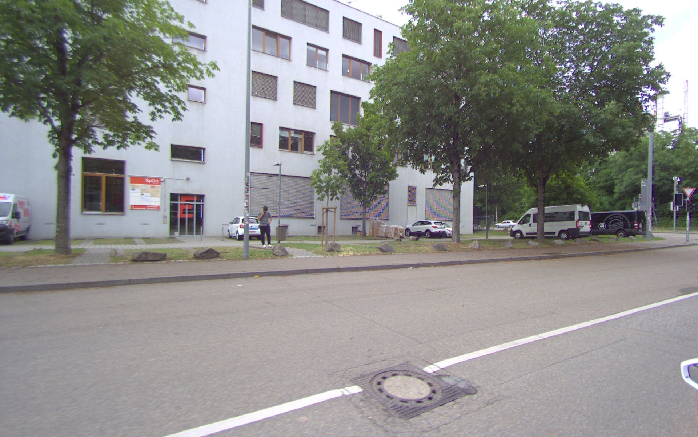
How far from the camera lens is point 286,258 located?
1100cm

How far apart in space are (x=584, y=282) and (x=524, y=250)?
8.21 meters

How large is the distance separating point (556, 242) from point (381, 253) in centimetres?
1353

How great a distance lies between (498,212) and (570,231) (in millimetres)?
48842

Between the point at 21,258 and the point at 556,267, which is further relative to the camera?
the point at 556,267

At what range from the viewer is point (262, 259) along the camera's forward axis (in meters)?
10.7

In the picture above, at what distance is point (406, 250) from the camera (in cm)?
1478

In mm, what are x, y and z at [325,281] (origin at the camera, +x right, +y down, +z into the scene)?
(-591, 1312, 8101)

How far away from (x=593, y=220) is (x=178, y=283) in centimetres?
3559

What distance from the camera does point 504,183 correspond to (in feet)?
152

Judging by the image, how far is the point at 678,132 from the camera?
53.5m

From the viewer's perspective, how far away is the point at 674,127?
5414 centimetres

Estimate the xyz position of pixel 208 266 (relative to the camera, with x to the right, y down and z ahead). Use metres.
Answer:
(-3.68, 1.10, 9.22)

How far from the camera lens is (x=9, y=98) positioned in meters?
9.32

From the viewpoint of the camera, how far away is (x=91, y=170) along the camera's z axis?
22.9m

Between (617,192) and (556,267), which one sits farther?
(617,192)

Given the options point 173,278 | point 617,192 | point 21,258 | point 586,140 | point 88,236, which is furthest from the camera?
point 617,192

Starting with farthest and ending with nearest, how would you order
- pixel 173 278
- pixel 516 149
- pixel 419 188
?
1. pixel 419 188
2. pixel 516 149
3. pixel 173 278

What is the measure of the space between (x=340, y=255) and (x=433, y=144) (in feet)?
27.5

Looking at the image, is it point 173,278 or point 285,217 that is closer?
point 173,278

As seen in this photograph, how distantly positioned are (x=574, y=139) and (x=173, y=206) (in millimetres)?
29048

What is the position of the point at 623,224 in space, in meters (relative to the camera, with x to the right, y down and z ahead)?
(23.13, 0.32, 30.50)

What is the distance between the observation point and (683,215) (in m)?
48.5
